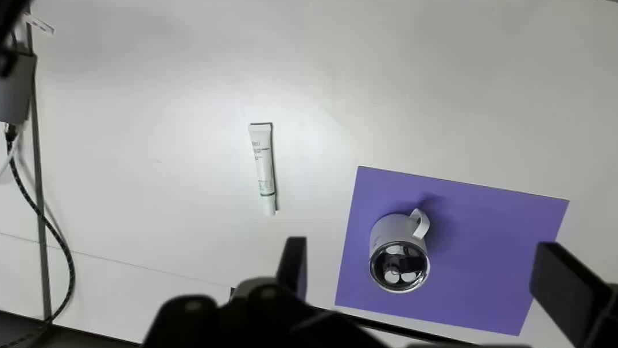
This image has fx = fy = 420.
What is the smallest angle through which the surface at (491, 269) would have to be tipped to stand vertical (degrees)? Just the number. 89
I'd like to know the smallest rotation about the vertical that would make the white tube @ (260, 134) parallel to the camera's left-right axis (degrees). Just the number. 87
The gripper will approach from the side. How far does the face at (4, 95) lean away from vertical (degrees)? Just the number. 74
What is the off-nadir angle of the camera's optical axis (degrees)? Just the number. 21
